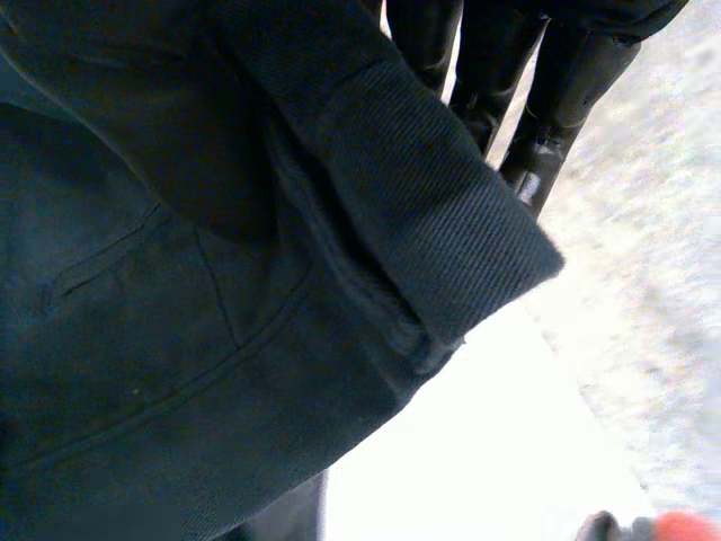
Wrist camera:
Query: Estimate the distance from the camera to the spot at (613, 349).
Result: about 608 millimeters
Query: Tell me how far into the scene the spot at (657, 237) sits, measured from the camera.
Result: about 566 millimeters
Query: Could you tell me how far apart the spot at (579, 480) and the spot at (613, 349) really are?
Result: about 203 millimeters
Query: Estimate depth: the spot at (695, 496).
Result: about 574 millimeters
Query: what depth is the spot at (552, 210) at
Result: about 634 millimeters
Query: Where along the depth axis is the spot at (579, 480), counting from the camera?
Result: about 487 millimeters
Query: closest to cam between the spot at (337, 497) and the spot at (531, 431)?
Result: the spot at (337, 497)
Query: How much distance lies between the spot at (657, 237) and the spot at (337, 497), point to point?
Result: about 532 millimeters
